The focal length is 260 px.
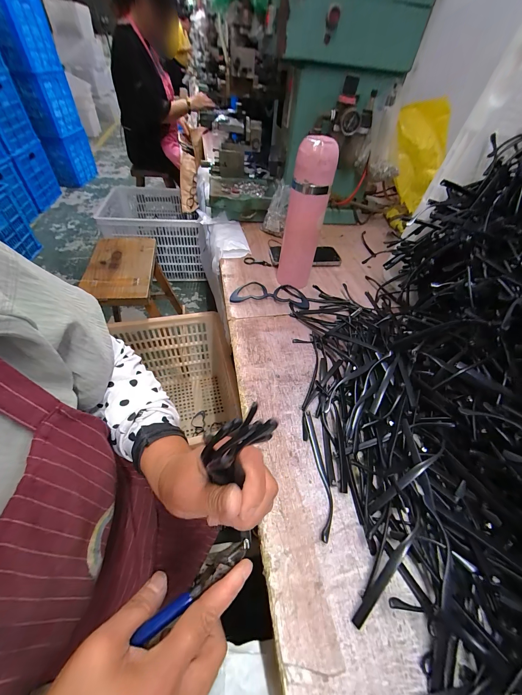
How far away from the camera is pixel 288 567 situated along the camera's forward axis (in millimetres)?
246

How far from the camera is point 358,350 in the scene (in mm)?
401

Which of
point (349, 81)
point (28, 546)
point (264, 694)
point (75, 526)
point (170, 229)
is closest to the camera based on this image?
point (28, 546)

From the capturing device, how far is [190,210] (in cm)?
171.7

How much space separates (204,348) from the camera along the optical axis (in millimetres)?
1085

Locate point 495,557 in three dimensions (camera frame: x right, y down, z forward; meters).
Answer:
(0.216, 0.193, 0.236)

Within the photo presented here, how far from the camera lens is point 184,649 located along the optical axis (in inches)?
6.19

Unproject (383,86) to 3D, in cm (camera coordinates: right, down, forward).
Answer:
(24.9, -53.1, 52.3)

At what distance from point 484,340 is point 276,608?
0.360 metres

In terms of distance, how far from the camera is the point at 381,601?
237 mm

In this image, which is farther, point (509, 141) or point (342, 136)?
point (342, 136)

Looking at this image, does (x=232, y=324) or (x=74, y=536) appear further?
(x=232, y=324)

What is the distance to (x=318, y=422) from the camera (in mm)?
342

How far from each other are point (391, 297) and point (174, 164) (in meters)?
1.743

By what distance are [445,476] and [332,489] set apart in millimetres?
124

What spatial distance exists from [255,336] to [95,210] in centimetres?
263.8

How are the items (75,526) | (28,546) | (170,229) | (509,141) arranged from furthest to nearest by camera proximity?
(170,229) → (509,141) → (75,526) → (28,546)

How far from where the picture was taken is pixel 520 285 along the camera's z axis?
30.3 centimetres

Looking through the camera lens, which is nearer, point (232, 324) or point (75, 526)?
point (75, 526)

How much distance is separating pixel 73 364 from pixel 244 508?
0.636 ft

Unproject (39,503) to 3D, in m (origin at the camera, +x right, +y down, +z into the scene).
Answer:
(-0.147, 0.104, 0.170)

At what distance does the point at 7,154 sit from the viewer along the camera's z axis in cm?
180.6

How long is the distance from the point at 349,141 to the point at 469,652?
81.8 cm
